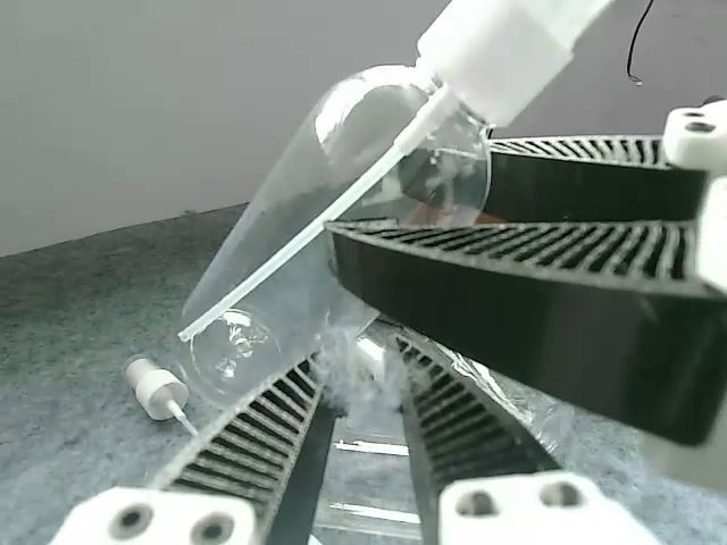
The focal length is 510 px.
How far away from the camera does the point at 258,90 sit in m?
0.480

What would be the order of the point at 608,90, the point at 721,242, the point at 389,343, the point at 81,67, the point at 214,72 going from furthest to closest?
the point at 608,90, the point at 214,72, the point at 81,67, the point at 389,343, the point at 721,242

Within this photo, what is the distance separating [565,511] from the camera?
0.234 feet

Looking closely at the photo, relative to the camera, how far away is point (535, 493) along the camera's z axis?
7.5 centimetres

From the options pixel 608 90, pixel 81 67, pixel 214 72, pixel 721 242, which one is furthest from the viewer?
pixel 608 90

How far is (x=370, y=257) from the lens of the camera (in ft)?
0.283

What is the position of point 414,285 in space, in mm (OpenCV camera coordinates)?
(8, 2, 81)

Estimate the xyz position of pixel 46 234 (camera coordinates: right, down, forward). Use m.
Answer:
(-0.263, -0.031, 0.426)

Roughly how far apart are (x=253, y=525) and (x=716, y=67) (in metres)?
1.176

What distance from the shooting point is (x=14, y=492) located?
23.4 centimetres

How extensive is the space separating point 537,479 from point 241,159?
1.533 feet

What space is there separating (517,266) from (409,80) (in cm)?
4.9

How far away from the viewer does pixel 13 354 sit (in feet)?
1.029

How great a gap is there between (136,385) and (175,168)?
9.72 inches

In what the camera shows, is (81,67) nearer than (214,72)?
Yes

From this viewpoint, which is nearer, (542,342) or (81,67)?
(542,342)

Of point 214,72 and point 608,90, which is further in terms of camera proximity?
point 608,90

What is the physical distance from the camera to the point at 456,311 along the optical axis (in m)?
0.077

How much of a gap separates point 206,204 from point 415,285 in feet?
1.485

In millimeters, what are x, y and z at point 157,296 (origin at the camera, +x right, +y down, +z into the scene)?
(-151, 19, 376)

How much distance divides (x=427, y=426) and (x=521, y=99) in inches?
2.50

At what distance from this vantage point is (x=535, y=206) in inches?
4.85

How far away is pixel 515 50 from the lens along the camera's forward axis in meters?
0.090
